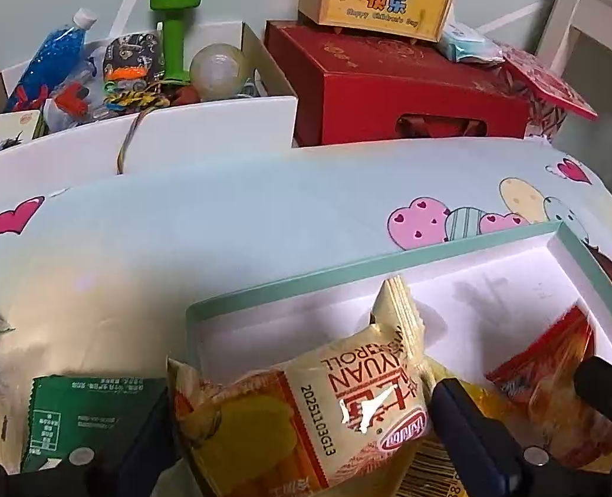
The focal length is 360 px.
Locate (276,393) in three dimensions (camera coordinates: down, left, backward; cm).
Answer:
(4.0, 0.8, -9.4)

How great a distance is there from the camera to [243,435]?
0.087 meters

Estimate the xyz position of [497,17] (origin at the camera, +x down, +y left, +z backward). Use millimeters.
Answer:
(-481, -382, -550)

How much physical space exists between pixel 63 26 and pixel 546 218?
610 mm

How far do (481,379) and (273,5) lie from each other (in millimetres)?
560

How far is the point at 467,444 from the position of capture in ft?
0.252

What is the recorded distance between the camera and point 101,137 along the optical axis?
253 mm

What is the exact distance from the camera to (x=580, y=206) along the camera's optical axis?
312 millimetres

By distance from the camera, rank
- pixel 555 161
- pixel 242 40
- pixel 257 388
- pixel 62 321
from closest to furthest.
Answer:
pixel 257 388
pixel 62 321
pixel 555 161
pixel 242 40

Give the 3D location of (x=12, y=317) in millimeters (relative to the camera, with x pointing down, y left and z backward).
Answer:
(37, 184, -169)

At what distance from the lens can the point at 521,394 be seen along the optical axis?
0.151 meters

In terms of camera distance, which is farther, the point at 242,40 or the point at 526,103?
the point at 242,40

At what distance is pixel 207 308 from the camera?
0.550 feet

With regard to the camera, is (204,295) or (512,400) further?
(204,295)

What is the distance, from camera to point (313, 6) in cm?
43.3

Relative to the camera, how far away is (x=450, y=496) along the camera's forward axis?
96 millimetres

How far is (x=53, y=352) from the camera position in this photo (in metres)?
0.161

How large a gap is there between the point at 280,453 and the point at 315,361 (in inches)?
1.12

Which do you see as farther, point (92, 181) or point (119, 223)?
point (92, 181)

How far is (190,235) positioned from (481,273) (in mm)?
201

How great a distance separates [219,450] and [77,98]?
432 millimetres

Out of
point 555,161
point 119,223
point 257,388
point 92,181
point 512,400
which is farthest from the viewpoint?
point 555,161

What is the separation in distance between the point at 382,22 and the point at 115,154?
1.337 feet
